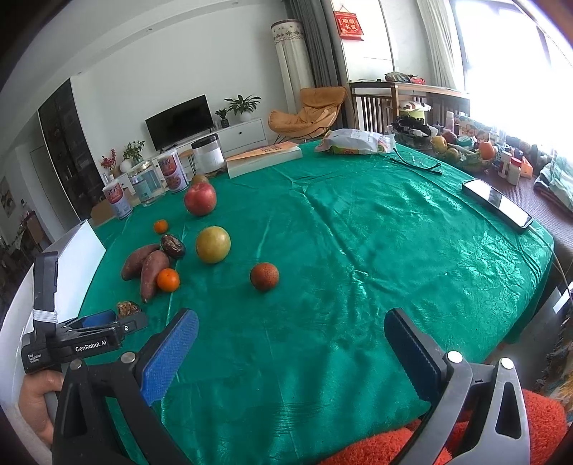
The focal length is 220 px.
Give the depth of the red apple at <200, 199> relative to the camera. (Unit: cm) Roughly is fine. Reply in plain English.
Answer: Along the camera's viewing axis, the red apple at <200, 199> is 40 cm out.
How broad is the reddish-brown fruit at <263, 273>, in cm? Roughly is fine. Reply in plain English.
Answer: Measured across, the reddish-brown fruit at <263, 273> comes to 3 cm.
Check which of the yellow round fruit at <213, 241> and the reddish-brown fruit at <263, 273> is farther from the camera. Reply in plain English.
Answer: Comparing the yellow round fruit at <213, 241> with the reddish-brown fruit at <263, 273>, the object at greater depth is the yellow round fruit.
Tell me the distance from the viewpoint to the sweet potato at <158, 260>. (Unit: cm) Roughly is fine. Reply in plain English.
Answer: The estimated depth of the sweet potato at <158, 260> from the camera is 28 cm.
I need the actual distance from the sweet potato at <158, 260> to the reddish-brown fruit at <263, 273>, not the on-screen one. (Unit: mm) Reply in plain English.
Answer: The distance of the sweet potato at <158, 260> from the reddish-brown fruit at <263, 273> is about 173 mm.
